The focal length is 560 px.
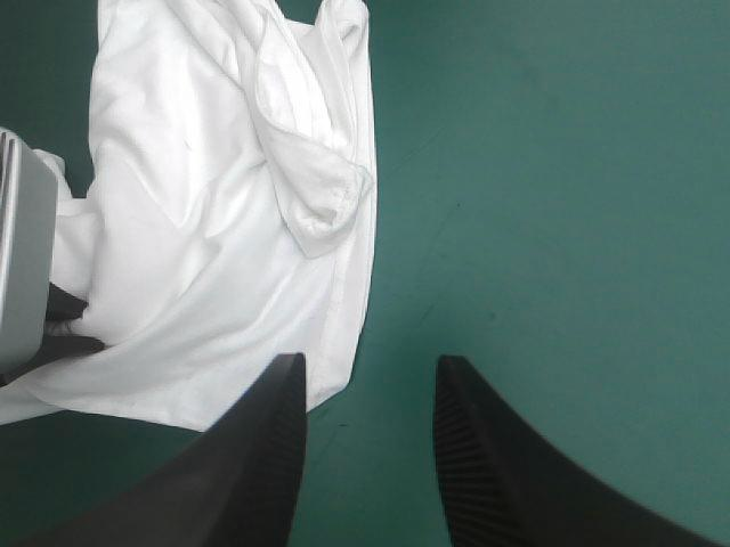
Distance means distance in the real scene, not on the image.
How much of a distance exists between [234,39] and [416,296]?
0.20 metres

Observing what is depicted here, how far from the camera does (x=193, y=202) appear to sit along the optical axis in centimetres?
34.8

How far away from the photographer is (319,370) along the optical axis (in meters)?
0.33

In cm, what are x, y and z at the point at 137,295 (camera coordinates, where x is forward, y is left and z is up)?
(33.0, 13.2, -2.8)

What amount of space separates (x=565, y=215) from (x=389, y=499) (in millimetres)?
187

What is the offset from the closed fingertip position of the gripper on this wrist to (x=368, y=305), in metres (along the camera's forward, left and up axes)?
(0.206, -0.002, -0.002)

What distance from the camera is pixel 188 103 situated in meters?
0.35

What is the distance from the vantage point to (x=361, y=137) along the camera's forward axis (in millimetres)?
343

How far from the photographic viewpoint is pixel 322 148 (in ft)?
1.10

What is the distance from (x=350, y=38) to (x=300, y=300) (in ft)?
0.54

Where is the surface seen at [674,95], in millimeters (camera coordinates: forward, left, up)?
(330, -181, 88)

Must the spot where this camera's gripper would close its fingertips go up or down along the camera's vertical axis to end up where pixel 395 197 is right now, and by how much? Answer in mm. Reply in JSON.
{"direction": "up", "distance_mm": 62}

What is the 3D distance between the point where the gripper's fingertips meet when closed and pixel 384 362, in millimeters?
203

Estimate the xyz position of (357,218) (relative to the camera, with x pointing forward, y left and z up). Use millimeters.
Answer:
(337, 4, 17)

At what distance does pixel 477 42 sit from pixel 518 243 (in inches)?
5.01

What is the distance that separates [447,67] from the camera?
1.139 feet

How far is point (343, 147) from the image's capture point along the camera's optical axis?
1.126 ft

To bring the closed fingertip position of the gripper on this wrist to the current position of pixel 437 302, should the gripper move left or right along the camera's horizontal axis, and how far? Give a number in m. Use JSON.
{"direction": "right", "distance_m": 0.041}

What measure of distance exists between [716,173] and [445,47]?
0.17 meters

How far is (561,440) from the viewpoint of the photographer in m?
0.31

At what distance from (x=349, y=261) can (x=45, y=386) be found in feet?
0.61

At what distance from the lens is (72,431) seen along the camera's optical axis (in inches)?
13.16
